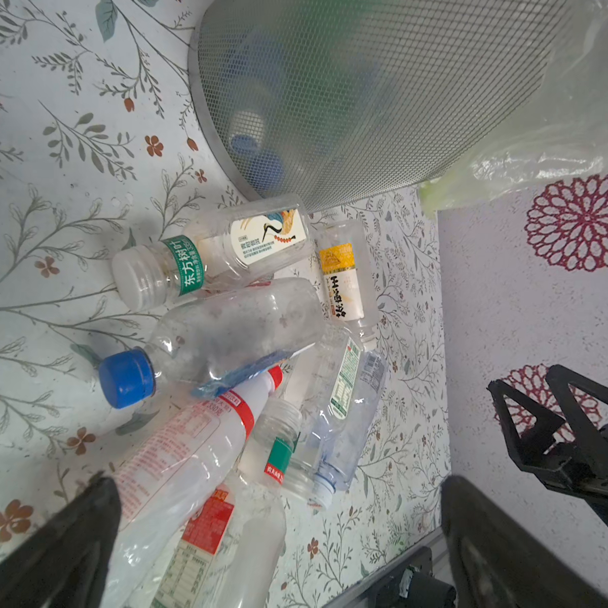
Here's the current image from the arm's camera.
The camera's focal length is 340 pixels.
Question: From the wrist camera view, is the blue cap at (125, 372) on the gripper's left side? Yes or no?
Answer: yes

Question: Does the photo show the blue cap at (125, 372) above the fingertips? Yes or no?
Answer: yes

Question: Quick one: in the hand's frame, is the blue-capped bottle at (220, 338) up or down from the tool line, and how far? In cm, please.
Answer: down: 3.6 centimeters

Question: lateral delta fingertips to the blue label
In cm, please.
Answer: left: 3.1 centimeters

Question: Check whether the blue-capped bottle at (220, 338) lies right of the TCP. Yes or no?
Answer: no

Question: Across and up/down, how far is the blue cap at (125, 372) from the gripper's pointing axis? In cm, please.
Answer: left: 9.1 centimeters, down: 3.6 centimeters

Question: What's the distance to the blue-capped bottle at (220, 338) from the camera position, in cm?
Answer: approx. 23.0 centimeters

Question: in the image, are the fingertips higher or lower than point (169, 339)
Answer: lower

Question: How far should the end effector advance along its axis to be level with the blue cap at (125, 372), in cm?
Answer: approx. 10.1 centimeters

